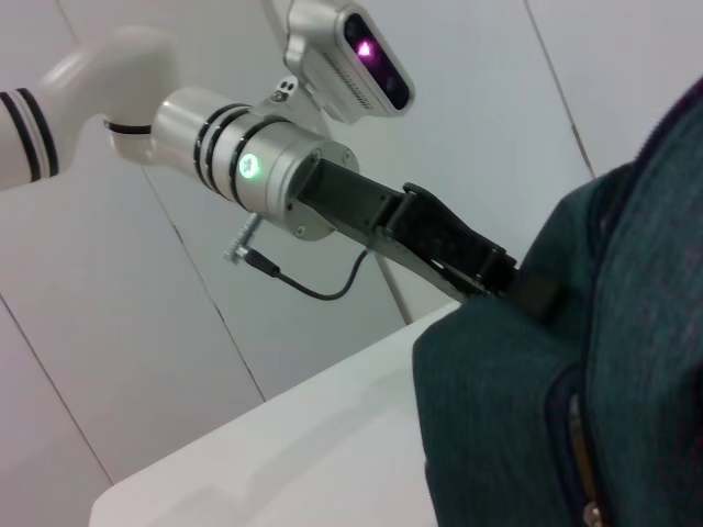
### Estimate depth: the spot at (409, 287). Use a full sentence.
The spot at (409, 287) appears at a camera distance of 1.28 m.

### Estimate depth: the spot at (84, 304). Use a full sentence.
The spot at (84, 304) appears at a camera distance of 1.26 m.

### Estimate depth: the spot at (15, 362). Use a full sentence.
The spot at (15, 362) appears at a camera distance of 1.27 m.

